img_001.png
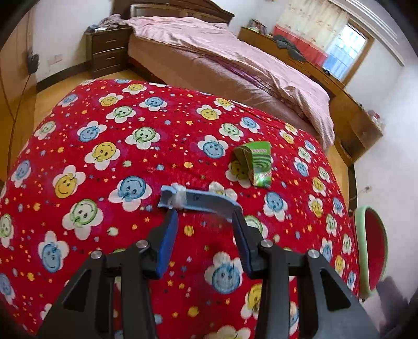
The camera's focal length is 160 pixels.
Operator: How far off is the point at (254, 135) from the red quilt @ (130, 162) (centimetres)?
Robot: Around 18.9 cm.
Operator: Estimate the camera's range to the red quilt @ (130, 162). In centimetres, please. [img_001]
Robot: Around 15.5 cm.
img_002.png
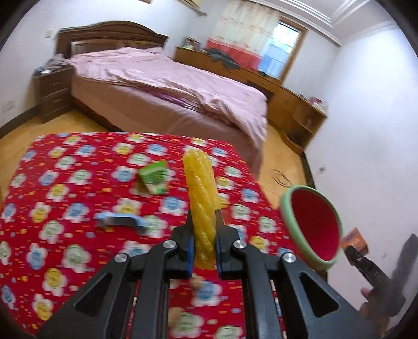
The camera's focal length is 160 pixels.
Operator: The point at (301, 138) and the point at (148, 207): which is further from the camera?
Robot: The point at (301, 138).
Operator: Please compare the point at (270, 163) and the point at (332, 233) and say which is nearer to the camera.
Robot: The point at (332, 233).
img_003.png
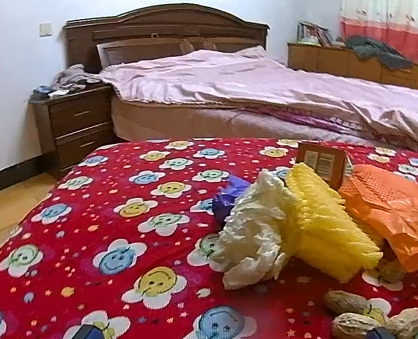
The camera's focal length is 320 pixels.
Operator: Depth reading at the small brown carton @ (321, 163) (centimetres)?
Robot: Around 26.2 cm.
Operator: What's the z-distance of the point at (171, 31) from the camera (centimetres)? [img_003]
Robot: Around 241.4 cm.
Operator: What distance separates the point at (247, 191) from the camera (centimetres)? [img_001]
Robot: Around 17.8 cm.
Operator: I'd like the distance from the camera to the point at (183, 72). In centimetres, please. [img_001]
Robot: Around 90.8 cm.
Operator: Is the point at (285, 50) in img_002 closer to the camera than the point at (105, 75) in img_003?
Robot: No.
